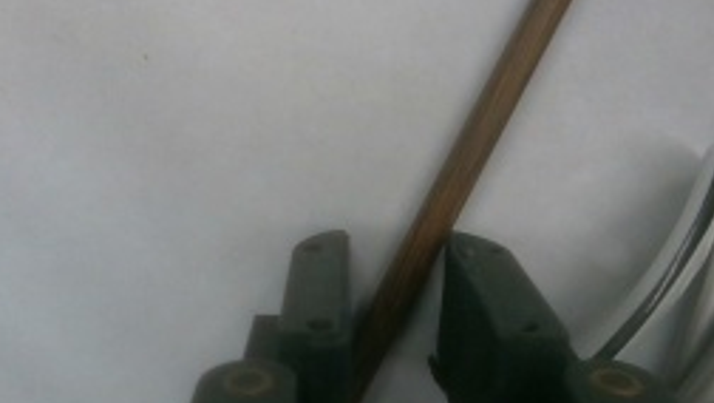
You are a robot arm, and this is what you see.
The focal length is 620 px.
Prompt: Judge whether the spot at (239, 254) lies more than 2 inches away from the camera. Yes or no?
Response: Yes.

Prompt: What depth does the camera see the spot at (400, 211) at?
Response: About 4.3 inches.

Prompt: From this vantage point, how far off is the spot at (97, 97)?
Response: Estimated at 4.3 inches.

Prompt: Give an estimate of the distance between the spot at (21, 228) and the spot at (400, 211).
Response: Somewhere around 2.7 inches.

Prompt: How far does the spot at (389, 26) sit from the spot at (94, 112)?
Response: The distance is about 2.1 inches.

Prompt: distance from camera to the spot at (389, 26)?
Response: It's roughly 4.2 inches from the lens.

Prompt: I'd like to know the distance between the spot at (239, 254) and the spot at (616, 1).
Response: About 3.0 inches, straight-line.

